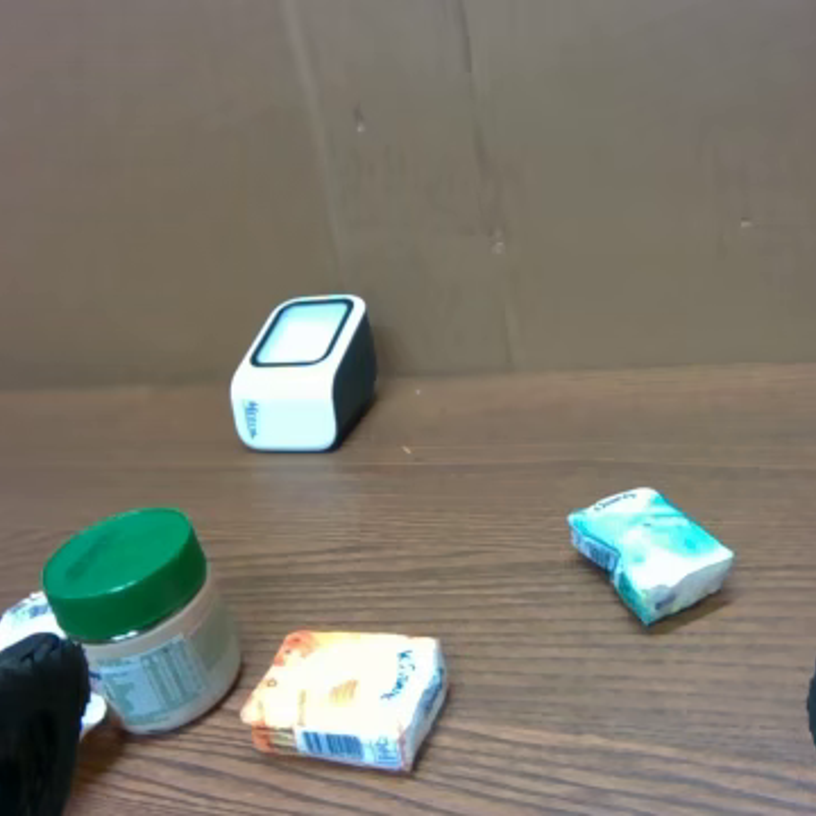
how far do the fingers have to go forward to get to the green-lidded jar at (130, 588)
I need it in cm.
17.3
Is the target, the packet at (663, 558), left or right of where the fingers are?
right
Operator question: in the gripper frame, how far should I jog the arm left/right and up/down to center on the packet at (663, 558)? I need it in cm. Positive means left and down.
(-9.3, 13.8)
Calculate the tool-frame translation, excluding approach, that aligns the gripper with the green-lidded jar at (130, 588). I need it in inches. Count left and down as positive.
(5.5, 4.9)
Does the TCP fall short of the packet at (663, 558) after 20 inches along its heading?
Nope
